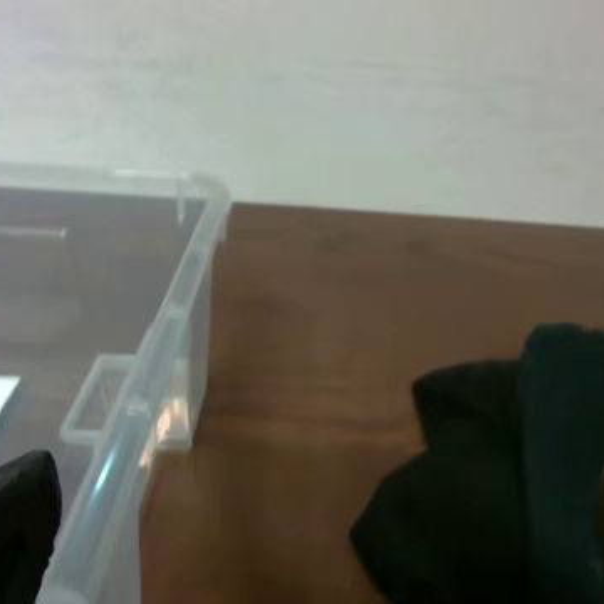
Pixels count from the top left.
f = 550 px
Work out how much the end effector should move sideways and vertically to point at the black garment located at (473, 525). [inches] Use a full sentence. Answer: Getting the TCP in line with the black garment located at (473, 525) takes 2.7 inches right and 5.2 inches down.
Would the hand remain short of the black garment located at (473, 525) following a 1.9 inches forward move along its axis? Yes or no? Answer: Yes
